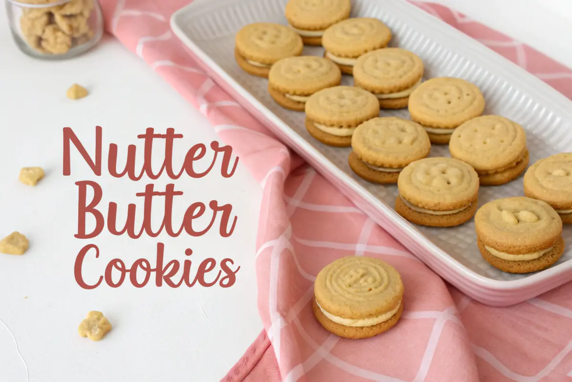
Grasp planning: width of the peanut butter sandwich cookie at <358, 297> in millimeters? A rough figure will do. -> About 53 mm across.
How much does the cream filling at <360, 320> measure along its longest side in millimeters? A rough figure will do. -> Maybe 43 mm.
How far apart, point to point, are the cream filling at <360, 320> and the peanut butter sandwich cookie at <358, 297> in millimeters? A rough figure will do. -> It's about 13 mm.
